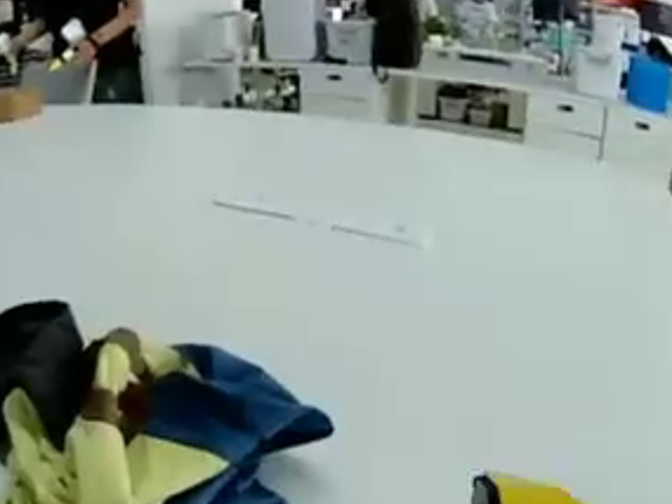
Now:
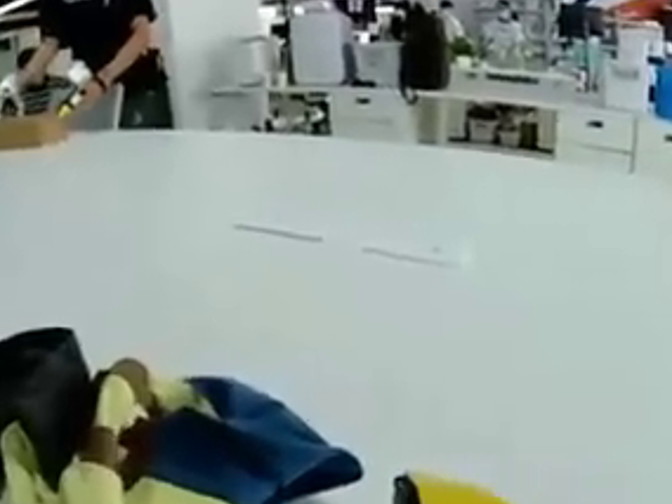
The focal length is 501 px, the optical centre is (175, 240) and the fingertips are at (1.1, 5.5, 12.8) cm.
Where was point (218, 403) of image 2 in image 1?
[202, 368]
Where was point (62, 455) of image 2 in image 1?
[64, 417]
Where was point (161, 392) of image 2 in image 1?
[151, 358]
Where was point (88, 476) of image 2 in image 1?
[92, 433]
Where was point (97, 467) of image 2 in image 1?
[100, 424]
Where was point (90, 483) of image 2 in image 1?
[95, 440]
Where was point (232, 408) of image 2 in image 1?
[215, 372]
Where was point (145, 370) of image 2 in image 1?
[136, 338]
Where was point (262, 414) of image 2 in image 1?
[242, 377]
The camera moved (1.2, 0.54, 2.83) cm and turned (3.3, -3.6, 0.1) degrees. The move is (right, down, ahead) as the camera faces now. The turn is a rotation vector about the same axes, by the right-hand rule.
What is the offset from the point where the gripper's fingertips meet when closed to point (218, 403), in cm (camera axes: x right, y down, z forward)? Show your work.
Match in image 1: (202, 368)
Lens distortion: small
Corrected for the turn = (202, 368) rotated by (-3.3, 3.6, -0.1) degrees = (235, 400)
Disparity in x = 235 − 218 = 17 px
Pixels from centre = 235 − 175 = 60 px
Depth = (focal length × move right − pixels from centre × move ahead) / disparity = (501 × 1.2 − 60 × 2.83) / 17 = (601.2 − 169.8) / 17 = 431.4 / 17 = 25.4 cm
Right of the camera ≈ 2.3 cm
Down from the camera ≈ 8.6 cm
From the fingertips = (right, down, depth) − fingertips = (2.3, 8.6, 25.4) − (1.1, 5.5, 12.8) = (1.2, 3.1, 12.6) cm
Between the fingers? no
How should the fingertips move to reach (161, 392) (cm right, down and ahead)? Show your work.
Match in image 1: (151, 358)
Lens distortion: small
Corrected for the turn = (151, 358) rotated by (-3.3, 3.6, -0.1) degrees = (183, 389)
Disparity in x = 183 − 161 = 22 px
Pixels from centre = 183 − 175 = 8 px
Depth = (focal length × move right − pixels from centre × move ahead) / disparity = (501 × 1.2 − 8 × 2.83) / 22 = (601.2 − 22.64) / 22 = 578.56 / 22 = 26.3 cm
Right of the camera ≈ -0.8 cm
Down from the camera ≈ 8.2 cm
From the fingertips = (right, down, depth) − fingertips = (-0.8, 8.2, 26.3) − (1.1, 5.5, 12.8) = (-1.9, 2.7, 13.5) cm
Between the fingers? no
